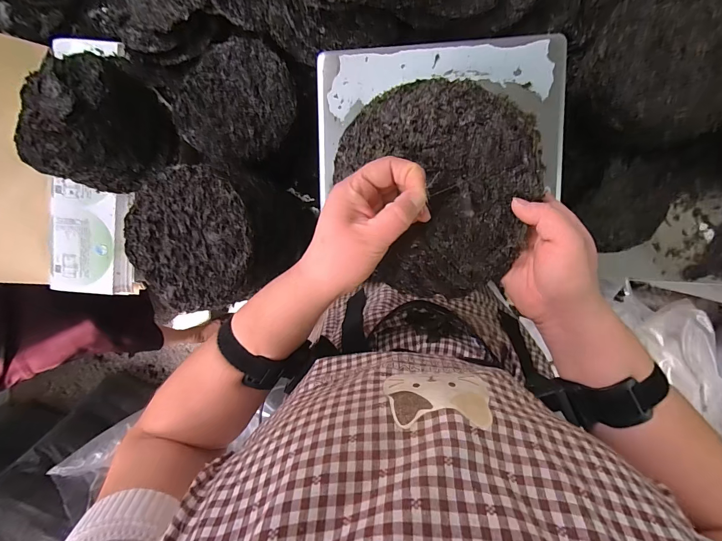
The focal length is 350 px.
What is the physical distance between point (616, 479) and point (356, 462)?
139 millimetres

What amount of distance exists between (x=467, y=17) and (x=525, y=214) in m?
0.44

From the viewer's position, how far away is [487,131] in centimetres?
29.7

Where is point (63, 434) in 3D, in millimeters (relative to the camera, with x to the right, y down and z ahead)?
(-973, 535, 1135)

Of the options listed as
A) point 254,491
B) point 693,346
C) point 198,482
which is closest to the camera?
point 254,491

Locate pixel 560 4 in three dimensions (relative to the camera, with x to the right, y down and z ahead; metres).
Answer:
(0.335, -0.447, 0.583)

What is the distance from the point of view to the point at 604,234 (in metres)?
0.62

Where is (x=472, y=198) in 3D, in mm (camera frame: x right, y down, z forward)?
(103, -67, 320)

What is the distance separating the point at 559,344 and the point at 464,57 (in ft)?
1.24

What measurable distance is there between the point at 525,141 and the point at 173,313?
1464 mm

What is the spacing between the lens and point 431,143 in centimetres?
31.6

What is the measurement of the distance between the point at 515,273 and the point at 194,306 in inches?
16.00

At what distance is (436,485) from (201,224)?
16.84 inches

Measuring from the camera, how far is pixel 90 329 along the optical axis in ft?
3.17

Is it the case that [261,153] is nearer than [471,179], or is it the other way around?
[471,179]

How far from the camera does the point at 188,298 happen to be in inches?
18.89

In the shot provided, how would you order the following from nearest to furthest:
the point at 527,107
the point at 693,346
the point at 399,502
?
1. the point at 399,502
2. the point at 527,107
3. the point at 693,346

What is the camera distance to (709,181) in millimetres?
597

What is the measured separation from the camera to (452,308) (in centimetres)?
45.4

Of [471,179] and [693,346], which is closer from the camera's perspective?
[471,179]

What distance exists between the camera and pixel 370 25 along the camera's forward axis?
58.0 cm

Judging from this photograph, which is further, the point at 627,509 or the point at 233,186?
the point at 233,186

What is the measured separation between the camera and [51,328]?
95.5cm
